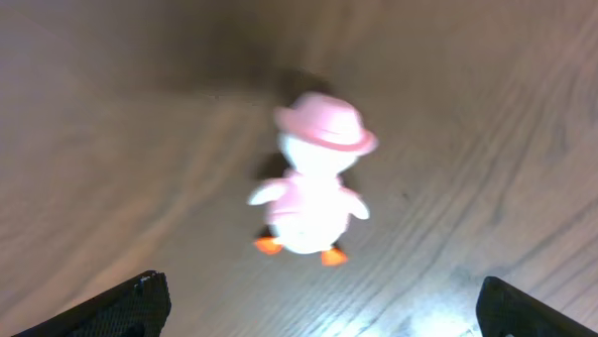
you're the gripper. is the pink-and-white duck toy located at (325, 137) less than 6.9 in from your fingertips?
yep

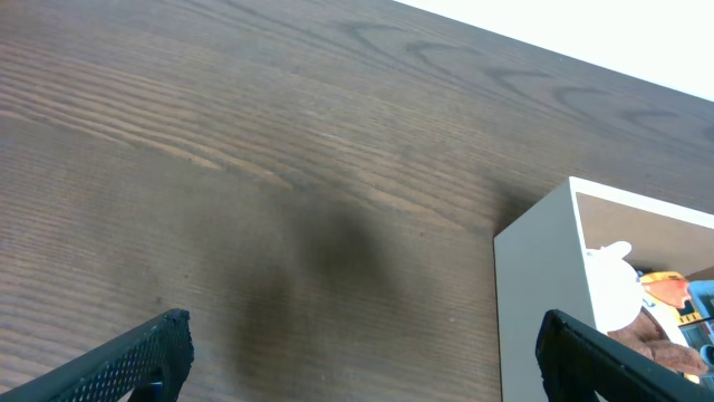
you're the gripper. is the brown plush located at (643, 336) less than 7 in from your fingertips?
nope

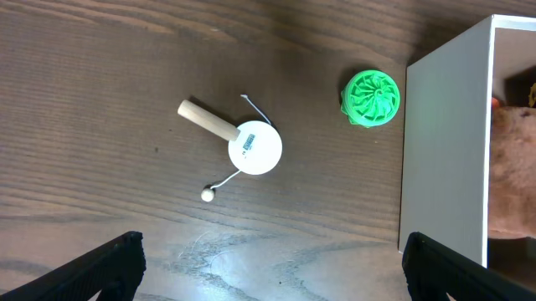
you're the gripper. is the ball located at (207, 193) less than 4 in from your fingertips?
nope

